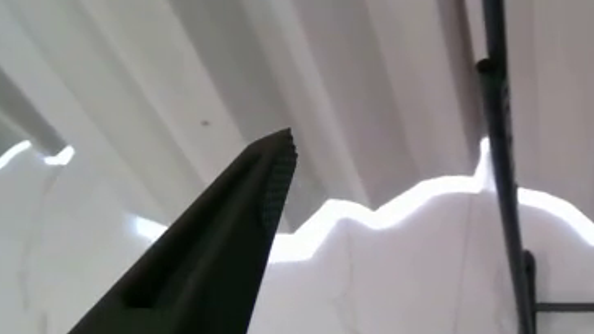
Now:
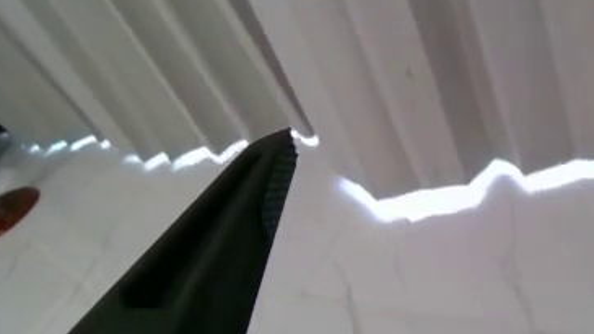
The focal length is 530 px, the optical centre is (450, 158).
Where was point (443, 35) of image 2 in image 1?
[252, 68]
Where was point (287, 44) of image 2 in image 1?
[46, 75]
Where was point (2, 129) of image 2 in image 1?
out of view
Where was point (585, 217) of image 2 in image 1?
[423, 249]
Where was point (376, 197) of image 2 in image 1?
hidden
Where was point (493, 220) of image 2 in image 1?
[328, 257]
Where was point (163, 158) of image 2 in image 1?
out of view
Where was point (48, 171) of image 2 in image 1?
out of view
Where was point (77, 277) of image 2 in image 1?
out of view
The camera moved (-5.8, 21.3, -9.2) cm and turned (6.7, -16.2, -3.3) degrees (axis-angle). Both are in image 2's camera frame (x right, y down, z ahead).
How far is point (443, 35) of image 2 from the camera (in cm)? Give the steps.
Match in image 1: (252, 68)
Lens distortion: small
Without the rotation = (252, 68) rotated by (-6.7, 16.2, 3.3) degrees = (415, 128)
Disparity in y = 128 - 35 = 93 px
Pixels from centre = 128 - 158 = -30 px
Depth = (focal length · move down - pixels from centre · move ahead) / disparity = (530 · 21.3 - (-30) · (-9.2)) / 93 = (11289 - 276) / 93 = 11013 / 93 = 118.4 cm
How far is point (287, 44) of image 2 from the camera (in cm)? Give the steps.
Match in image 1: (46, 75)
Lens distortion: small
Without the rotation = (46, 75) rotated by (-6.7, 16.2, 3.3) degrees = (251, 130)
Disparity in y = 130 - 44 = 86 px
Pixels from centre = 130 - 158 = -28 px
Depth = (focal length · move down - pixels from centre · move ahead) / disparity = (530 · 21.3 - (-28) · (-9.2)) / 86 = (11289 - 257.6) / 86 = 11031.4 / 86 = 128.3 cm
